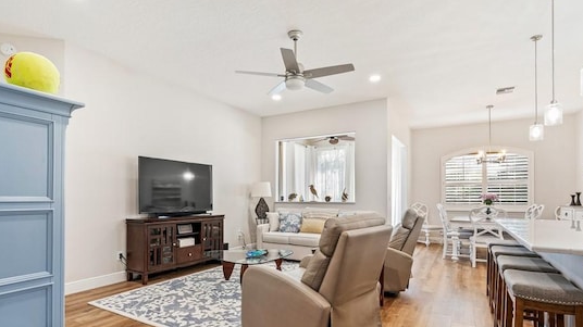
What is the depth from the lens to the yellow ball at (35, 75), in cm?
119.0
